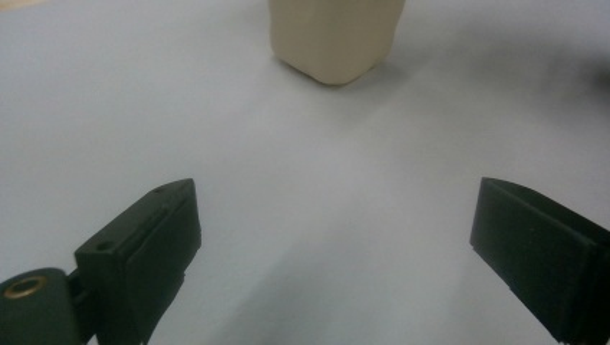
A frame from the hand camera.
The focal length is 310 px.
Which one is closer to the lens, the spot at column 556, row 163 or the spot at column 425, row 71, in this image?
The closer one is the spot at column 556, row 163.
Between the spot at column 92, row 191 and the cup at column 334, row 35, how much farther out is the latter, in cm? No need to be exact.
Close to 3 cm.
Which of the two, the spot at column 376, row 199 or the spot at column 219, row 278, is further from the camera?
The spot at column 376, row 199.
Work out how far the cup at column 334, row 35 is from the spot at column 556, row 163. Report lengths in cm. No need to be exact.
Approximately 17 cm.
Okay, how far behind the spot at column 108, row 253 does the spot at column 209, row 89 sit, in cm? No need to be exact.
The spot at column 209, row 89 is 18 cm farther back.
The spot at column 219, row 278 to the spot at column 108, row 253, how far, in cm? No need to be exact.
About 9 cm, straight-line.
